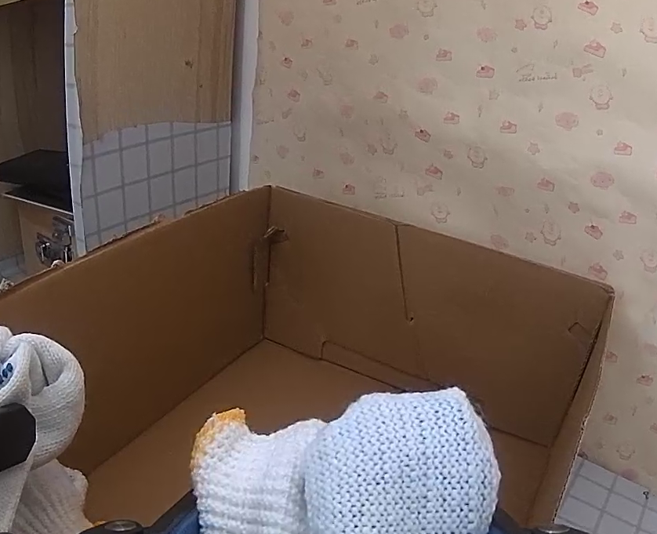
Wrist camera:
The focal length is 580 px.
As far as I can tell, the point at (506, 527) is 10 centimetres from the camera.
Going straight from the point at (492, 245) to the cardboard box at (199, 311) covers 18 centimetres.
From the camera's viewpoint, the farther of the cardboard box at (199, 311) and the point at (18, 353) is the cardboard box at (199, 311).
The distance from the camera to the point at (59, 233) is 43 centimetres.
The point at (492, 245) and the point at (377, 431) differ in depth, and the closer of them is the point at (377, 431).
The photo places the point at (1, 242) at a depth of 49 centimetres.
A string stretched from the point at (255, 400) to the point at (18, 353) would measure 21 centimetres.
